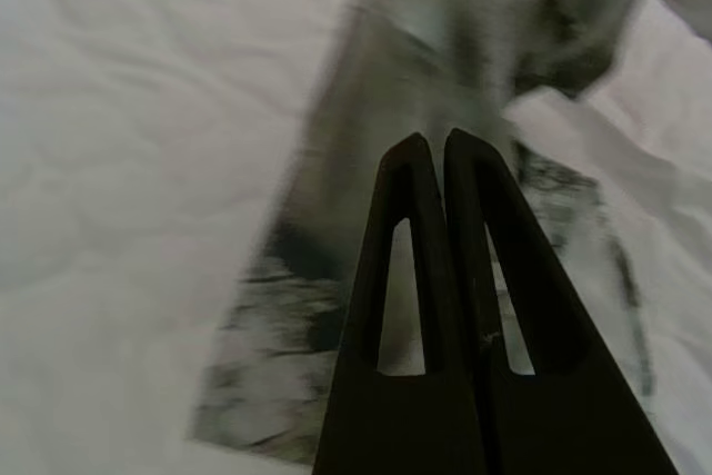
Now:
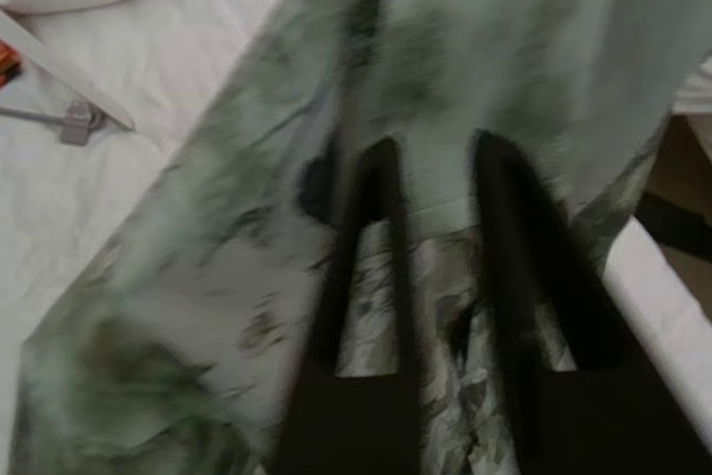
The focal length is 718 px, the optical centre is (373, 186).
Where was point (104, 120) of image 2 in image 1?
out of view
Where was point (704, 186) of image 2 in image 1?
hidden
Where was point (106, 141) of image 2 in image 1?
out of view
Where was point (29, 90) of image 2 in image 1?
out of view
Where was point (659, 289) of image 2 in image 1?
[665, 14]
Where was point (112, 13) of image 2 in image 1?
out of view
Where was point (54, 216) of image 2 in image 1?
out of view
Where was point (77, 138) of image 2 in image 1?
out of view
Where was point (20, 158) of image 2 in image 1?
out of view
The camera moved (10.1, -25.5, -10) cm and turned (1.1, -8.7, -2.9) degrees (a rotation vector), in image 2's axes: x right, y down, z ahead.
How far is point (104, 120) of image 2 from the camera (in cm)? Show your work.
In image 1: out of view, so can't triangulate
Depth by eye ≈ 83.4 cm
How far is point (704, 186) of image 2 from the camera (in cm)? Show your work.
In image 1: hidden, so can't triangulate
Depth by eye ≈ 159.9 cm
